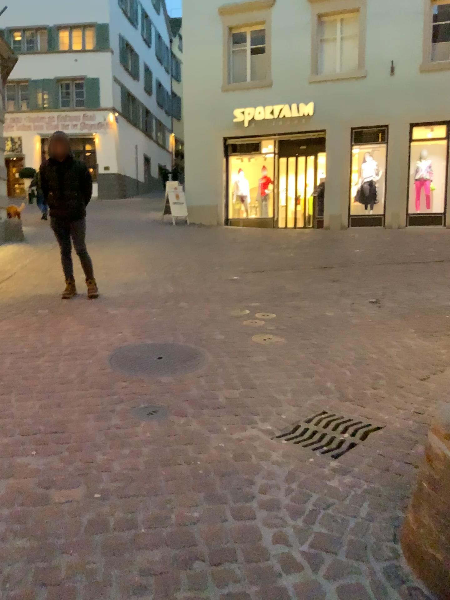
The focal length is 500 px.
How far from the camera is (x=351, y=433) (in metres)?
2.50

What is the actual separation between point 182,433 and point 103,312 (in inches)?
98.2

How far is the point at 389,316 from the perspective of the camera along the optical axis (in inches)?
185

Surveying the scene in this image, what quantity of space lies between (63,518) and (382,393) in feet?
6.36

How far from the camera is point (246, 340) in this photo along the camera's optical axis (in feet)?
13.0

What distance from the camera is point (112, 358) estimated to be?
3.51 meters

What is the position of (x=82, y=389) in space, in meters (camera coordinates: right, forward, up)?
(-0.85, 2.98, -0.57)

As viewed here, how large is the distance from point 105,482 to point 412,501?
1.16m

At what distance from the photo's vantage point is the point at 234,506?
1.87m

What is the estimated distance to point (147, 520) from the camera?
1.78m

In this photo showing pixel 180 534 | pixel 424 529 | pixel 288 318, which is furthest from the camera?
pixel 288 318

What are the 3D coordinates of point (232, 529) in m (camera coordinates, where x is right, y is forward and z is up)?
(0.03, 1.74, -0.82)

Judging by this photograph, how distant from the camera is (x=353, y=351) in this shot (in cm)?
370

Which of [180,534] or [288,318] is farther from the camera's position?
[288,318]

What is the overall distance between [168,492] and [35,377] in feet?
5.05

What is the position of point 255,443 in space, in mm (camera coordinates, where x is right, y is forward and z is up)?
(152, 2410, -722)

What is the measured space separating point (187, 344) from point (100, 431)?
1.43 metres

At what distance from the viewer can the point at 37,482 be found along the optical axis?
2.01 m

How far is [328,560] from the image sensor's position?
5.27 ft

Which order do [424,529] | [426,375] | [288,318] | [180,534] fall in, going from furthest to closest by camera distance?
1. [288,318]
2. [426,375]
3. [180,534]
4. [424,529]

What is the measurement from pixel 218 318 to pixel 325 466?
2469mm

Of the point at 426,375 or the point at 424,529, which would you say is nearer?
the point at 424,529
